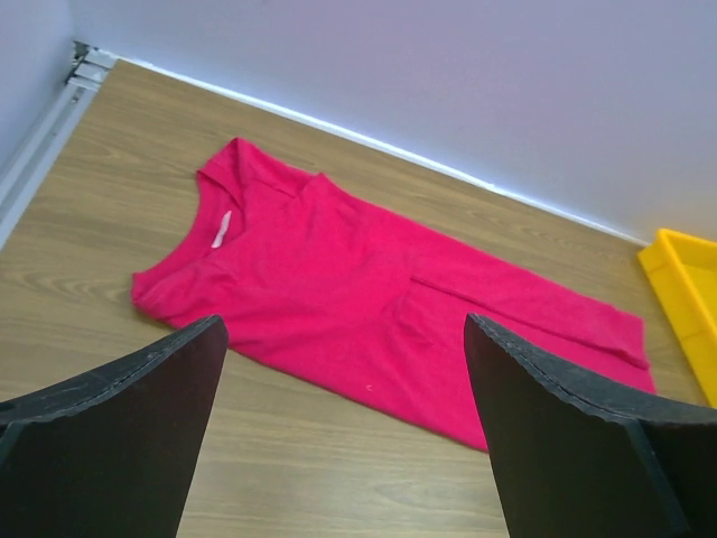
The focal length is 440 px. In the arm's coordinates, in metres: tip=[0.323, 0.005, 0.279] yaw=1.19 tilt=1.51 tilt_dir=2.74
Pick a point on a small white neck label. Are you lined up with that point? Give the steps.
Small white neck label: pixel (227, 215)
Where the gripper would land if lowered straight down: (229, 475)
Error right in the picture ≈ -0.047 m
Error up in the picture ≈ 0.254 m
Picture right, in the arm's axes = (cos(yaw), sin(yaw)) = (cos(1.19), sin(1.19)) = (0.372, 0.928)
Picture up, in the arm's axes = (-sin(yaw), cos(yaw)) = (-0.928, 0.372)
Move = error right × picture right + error up × picture up = -0.047 × (0.372, 0.928) + 0.254 × (-0.928, 0.372) = (-0.253, 0.051) m
New position = tip + move = (0.323, 0.005) + (-0.253, 0.051) = (0.070, 0.056) m
Distance to move = √((-0.253)² + 0.051²) = 0.258 m
Lined up (within 0.02 m)? 0.258 ≥ 0.02, so no
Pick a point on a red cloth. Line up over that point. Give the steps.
Red cloth: pixel (350, 297)
Where the gripper would land if lowered straight down: (229, 475)
Error right in the picture ≈ 0.096 m
Error up in the picture ≈ 0.185 m
Picture right, in the arm's axes = (cos(yaw), sin(yaw)) = (cos(1.19), sin(1.19)) = (0.372, 0.928)
Picture up, in the arm's axes = (-sin(yaw), cos(yaw)) = (-0.928, 0.372)
Move = error right × picture right + error up × picture up = 0.096 × (0.372, 0.928) + 0.185 × (-0.928, 0.372) = (-0.136, 0.158) m
New position = tip + move = (0.323, 0.005) + (-0.136, 0.158) = (0.187, 0.163) m
Distance to move = √((-0.136)² + 0.158²) = 0.208 m
Lined up before moving (within 0.02 m)? 0.208 ≥ 0.02, so no
